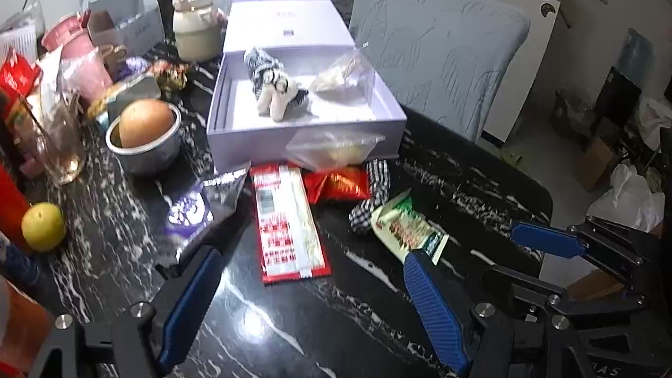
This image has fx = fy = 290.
From the camera's view, to catch the green packet at pixel (406, 227) before it topples sideways into the striped plush toy, put the support on its right or left side?
left
A list sorted from nearest to farthest from the camera puts the purple wrapper before the striped plush toy. Is that order correct or wrong?
correct
Suppose a detector swapped the horizontal pixel positions of the long red packet at pixel (288, 227) and the green packet at pixel (406, 227), with x growing rightward. Would the x-value it gives the long red packet at pixel (288, 227) be too large or too small?
too large
Which wording, closer to or farther from, turns 'the purple wrapper is ___ the lens than the striped plush toy' into an incorrect statement?
farther from
Where, left or right, would the purple wrapper be in a left-right mirrored copy of the picture?
right
